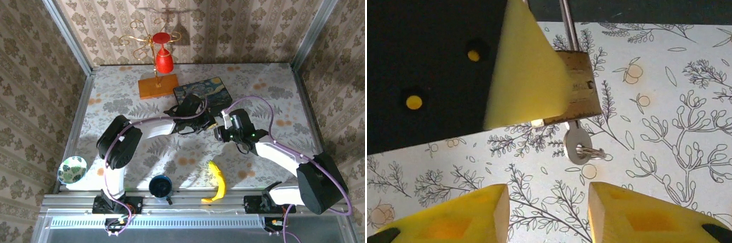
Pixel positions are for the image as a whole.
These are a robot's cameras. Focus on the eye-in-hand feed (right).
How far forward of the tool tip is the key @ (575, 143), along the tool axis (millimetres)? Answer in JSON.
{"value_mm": 15}

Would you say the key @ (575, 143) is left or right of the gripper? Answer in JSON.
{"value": "right"}

